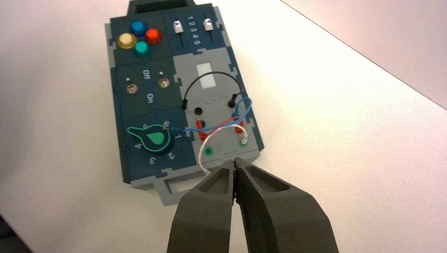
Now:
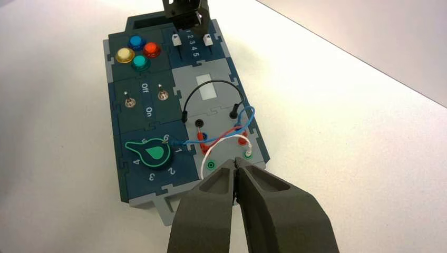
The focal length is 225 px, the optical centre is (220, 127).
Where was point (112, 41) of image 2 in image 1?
[114, 26]
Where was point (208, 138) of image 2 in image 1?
[207, 126]
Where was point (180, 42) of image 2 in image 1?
[181, 30]
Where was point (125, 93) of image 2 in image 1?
[127, 79]
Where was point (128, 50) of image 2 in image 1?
[130, 36]
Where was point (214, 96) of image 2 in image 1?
[214, 85]
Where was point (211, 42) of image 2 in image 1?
[211, 28]
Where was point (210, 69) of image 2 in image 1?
[210, 58]
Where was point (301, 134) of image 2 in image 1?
[296, 124]
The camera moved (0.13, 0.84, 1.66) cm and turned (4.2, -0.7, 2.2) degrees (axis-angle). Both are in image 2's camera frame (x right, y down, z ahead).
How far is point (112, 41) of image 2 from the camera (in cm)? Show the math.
Same point in image 1: (114, 26)
Lens distortion: small
Without the rotation = (114, 26) rotated by (-4.2, 0.7, -2.2) degrees = (117, 50)
Shift in y = 50 - 41 = 9 px, too small to triangulate
Estimated depth ≈ 41.2 cm
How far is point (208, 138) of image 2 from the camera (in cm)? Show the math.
Same point in image 1: (207, 126)
Lens distortion: small
Without the rotation = (207, 126) rotated by (-4.2, 0.7, -2.2) degrees = (210, 143)
Shift in y = 143 - 138 = 5 px, too small to triangulate
Estimated depth ≈ 34.2 cm
